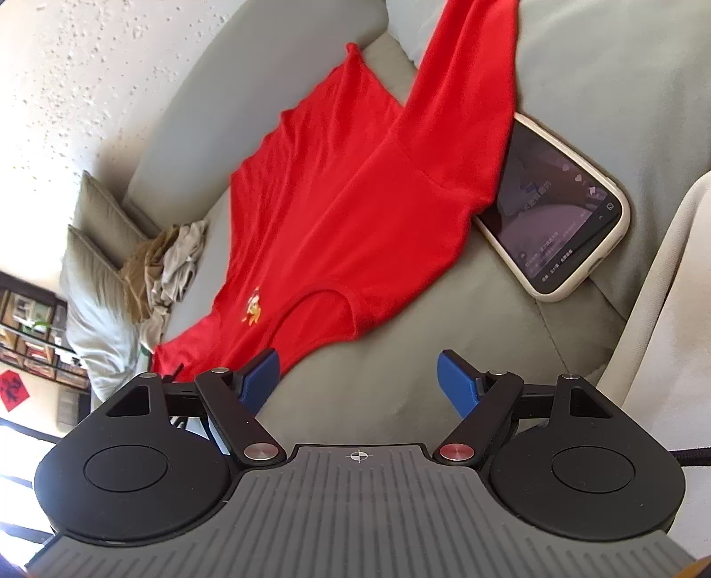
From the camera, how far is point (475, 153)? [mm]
I'd estimate 219 millimeters.
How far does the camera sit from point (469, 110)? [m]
Point (469, 110) sits about 0.224 meters away.
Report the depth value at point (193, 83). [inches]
Its depth is about 22.4 inches.
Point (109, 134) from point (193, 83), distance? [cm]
Roughly 41.0 centimeters in a straight line.
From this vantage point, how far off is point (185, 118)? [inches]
I'd estimate 24.8 inches.
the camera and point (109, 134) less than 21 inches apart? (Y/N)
N
